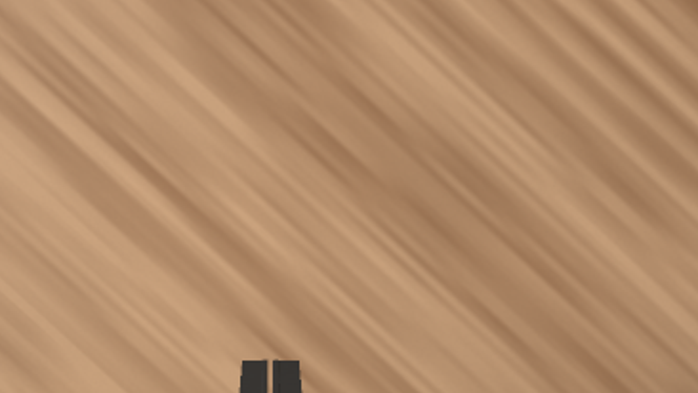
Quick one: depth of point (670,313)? 18.3 cm, roughly.
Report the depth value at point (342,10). The depth is 17.1 cm.
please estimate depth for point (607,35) Point (607,35) sits about 17.3 cm away.
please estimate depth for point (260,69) Maybe 17.3 cm.
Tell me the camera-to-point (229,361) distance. 18.2 cm, roughly.
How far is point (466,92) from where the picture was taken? Around 17.4 cm.
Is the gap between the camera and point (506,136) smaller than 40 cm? Yep.
